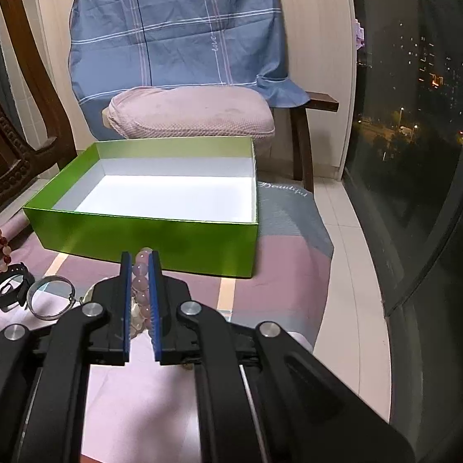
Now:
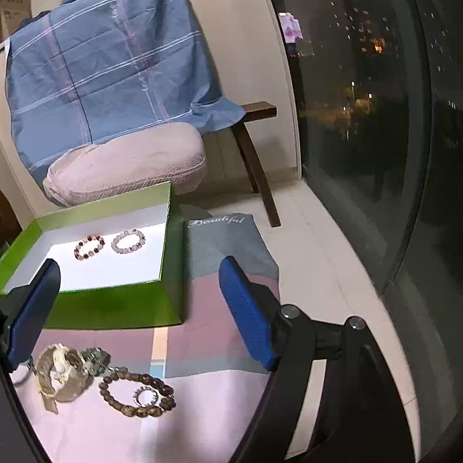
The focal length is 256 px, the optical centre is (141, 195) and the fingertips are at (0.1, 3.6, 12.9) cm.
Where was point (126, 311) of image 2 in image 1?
[190, 253]
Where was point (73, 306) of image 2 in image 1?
[130, 236]
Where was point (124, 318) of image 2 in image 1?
[187, 260]
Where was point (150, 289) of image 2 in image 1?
[227, 234]
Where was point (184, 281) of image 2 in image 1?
[257, 236]
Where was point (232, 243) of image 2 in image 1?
[299, 213]
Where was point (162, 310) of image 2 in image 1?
[229, 260]
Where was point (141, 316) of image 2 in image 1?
[207, 261]
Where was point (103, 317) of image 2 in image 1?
[163, 255]
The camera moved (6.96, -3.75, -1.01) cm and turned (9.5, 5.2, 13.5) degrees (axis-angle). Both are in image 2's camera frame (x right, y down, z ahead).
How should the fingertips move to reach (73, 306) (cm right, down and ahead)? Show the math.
Match in image 1: (130, 236)
Lens distortion: too large to triangulate
Estimated depth ≈ 25.3 cm
Right of the camera ≈ -7.4 cm
Down from the camera ≈ 12.1 cm
Offset = (right, down, depth) - fingertips = (-7.4, 12.1, 25.3) - (0.1, 3.6, 12.9) = (-7.5, 8.5, 12.4) cm
Is that point where the fingertips would close? no
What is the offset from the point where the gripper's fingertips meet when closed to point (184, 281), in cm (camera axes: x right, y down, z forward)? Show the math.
Match in image 1: (257, 236)
Lens distortion: too large to triangulate
Estimated depth ≈ 29.6 cm
Right of the camera ≈ 5.2 cm
Down from the camera ≈ 10.5 cm
Offset = (right, down, depth) - fingertips = (5.2, 10.5, 29.6) - (0.1, 3.6, 12.9) = (5.1, 6.9, 16.7) cm
Is that point where the fingertips would close? no
